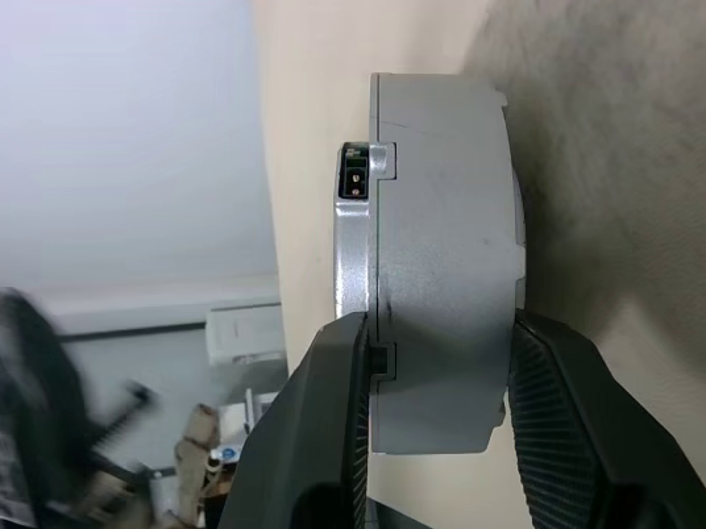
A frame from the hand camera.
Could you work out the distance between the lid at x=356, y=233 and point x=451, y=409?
Roughly 0.037 metres
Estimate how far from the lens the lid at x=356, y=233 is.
Roughly 0.095 metres
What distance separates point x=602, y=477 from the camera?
Roughly 0.059 metres
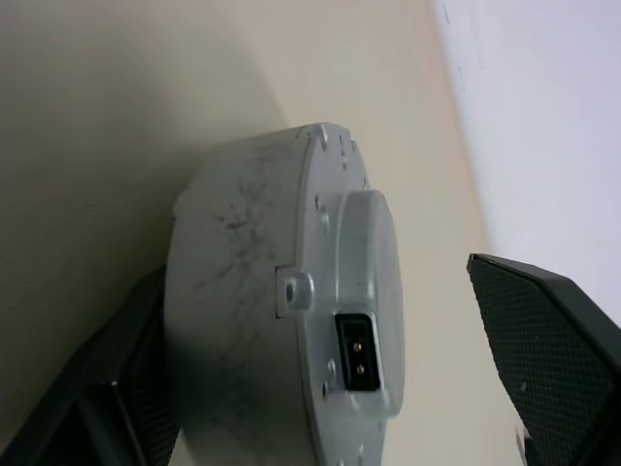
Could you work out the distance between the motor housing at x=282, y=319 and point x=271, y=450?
Roughly 0.024 metres
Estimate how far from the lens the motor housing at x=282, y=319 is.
Roughly 0.062 metres
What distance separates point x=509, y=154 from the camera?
Roughly 0.433 metres
